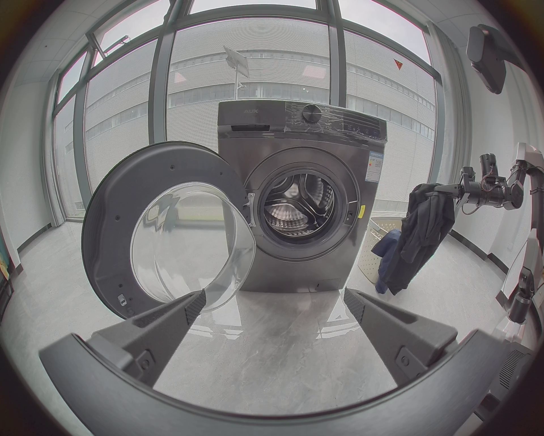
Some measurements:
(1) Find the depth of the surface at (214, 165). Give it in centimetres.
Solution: ~31.9 centimetres
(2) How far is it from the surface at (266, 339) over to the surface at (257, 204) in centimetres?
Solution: ~55.1 centimetres
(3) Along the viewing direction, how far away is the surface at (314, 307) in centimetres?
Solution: ~64.5 centimetres
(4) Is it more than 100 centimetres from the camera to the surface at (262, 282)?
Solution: no
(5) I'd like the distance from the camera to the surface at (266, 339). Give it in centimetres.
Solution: ~50.0 centimetres
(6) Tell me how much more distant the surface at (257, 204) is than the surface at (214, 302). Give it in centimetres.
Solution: ~21.1 centimetres
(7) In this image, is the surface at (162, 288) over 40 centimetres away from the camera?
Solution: no
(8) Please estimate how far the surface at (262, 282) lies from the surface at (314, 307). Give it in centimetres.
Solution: ~29.1 centimetres
